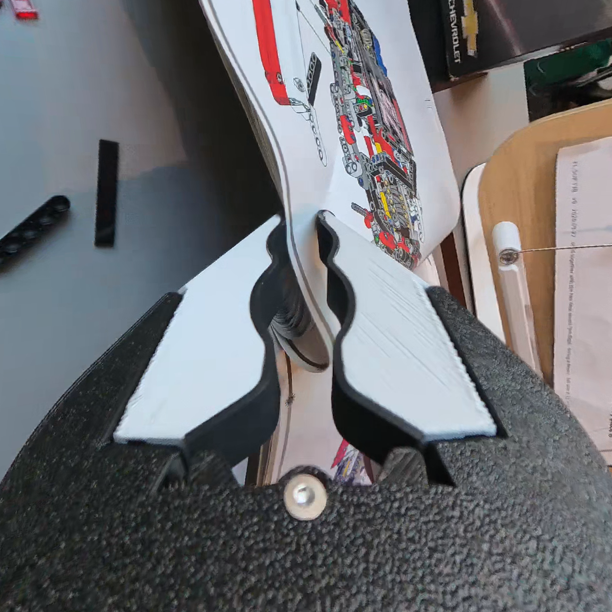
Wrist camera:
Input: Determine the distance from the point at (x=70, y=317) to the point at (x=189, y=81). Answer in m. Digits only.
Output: 0.13
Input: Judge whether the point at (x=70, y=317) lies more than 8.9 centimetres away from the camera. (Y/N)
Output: Y
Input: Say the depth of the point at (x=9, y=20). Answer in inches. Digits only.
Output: 5
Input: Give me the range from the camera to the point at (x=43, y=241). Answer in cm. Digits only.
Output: 16
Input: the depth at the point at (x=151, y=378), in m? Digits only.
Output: 0.08
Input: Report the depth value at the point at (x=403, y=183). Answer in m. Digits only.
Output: 0.21
